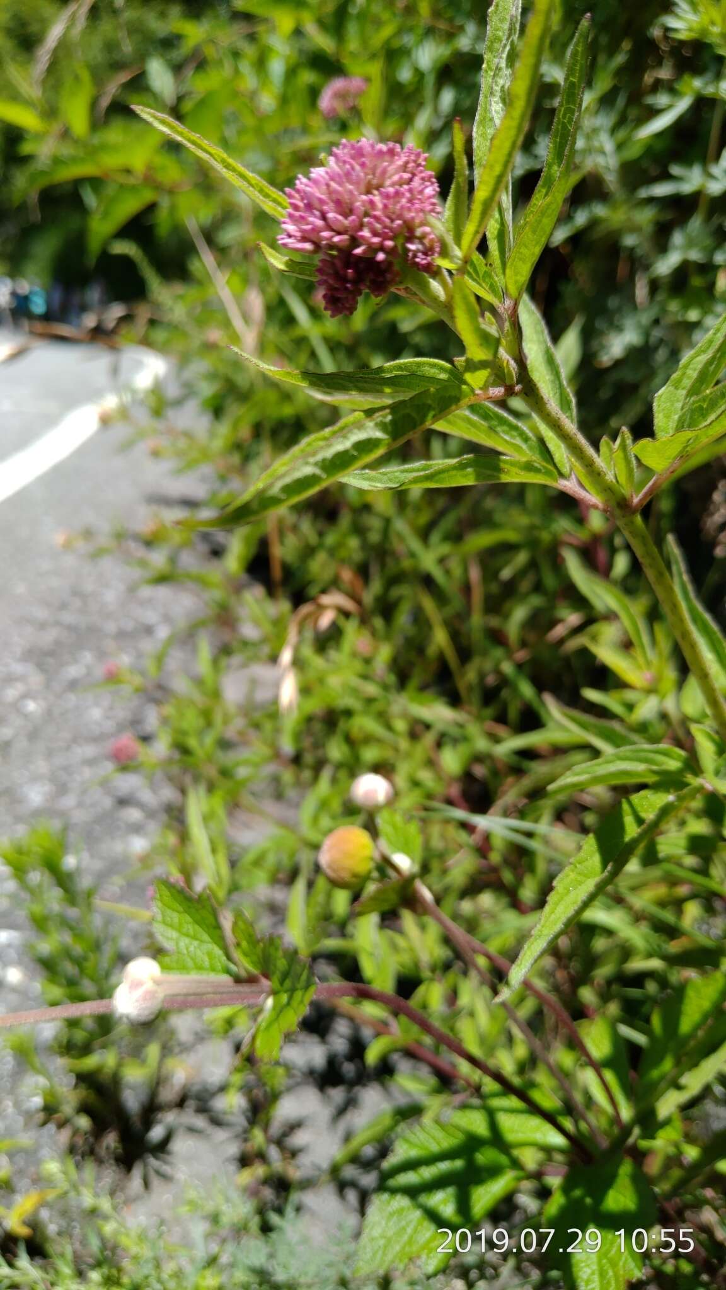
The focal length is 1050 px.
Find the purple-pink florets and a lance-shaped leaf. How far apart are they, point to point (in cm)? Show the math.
Purple-pink florets: pixel (363, 220), depth ≈ 22.2 cm
Lance-shaped leaf: pixel (552, 168), depth ≈ 22.2 cm
Difference in the image plane ≈ 4.1 cm
Depth difference = 22.2 - 22.2 = 0.0 cm
Total distance = sqrt(difference in the image plane^2 + depth difference^2) = sqrt(4.1^2 + 0.0^2) = 4.1 cm
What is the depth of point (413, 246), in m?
0.218
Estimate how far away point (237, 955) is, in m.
0.281
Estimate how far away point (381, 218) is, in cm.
21.9
